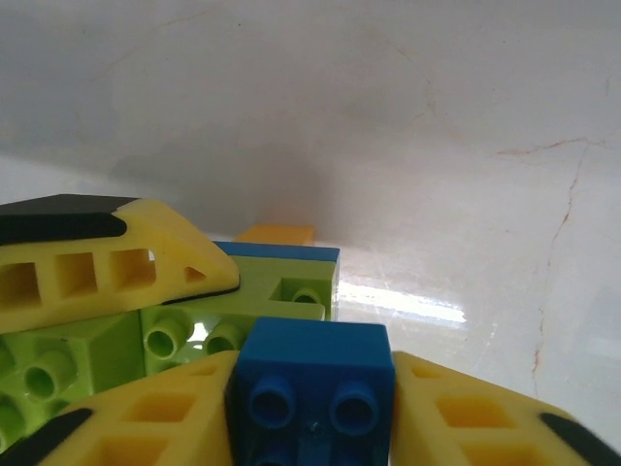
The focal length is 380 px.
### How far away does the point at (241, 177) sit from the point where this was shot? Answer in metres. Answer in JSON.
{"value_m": 0.19}

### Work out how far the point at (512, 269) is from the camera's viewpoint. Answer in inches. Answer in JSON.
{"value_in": 7}

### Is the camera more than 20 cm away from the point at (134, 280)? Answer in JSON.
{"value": false}

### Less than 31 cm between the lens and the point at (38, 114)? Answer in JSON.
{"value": true}

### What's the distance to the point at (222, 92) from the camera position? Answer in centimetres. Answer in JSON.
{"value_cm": 18}

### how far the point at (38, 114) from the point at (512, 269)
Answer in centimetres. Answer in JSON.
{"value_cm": 26}

